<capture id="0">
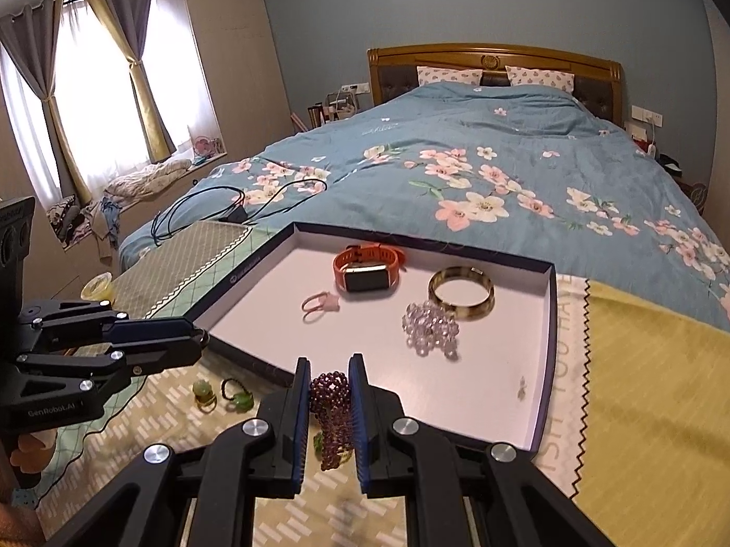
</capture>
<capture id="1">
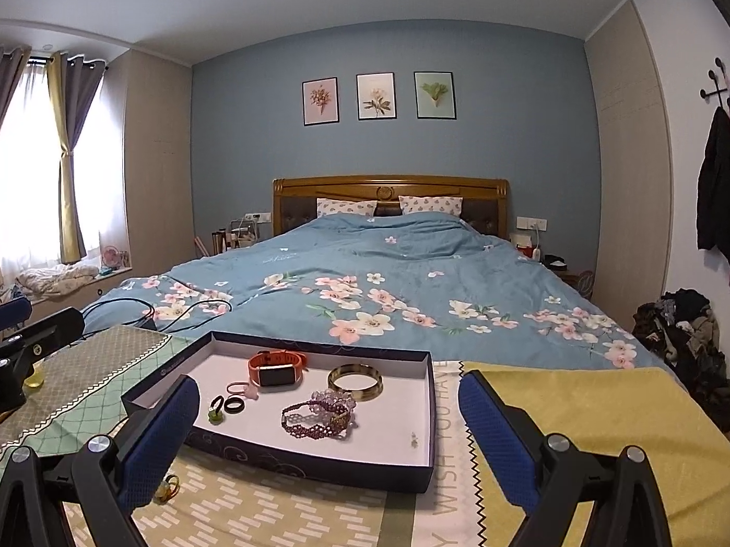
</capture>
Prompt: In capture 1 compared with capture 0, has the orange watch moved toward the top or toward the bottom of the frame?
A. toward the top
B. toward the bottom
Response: B.

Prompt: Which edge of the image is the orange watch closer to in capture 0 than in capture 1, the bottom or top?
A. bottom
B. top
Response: B.

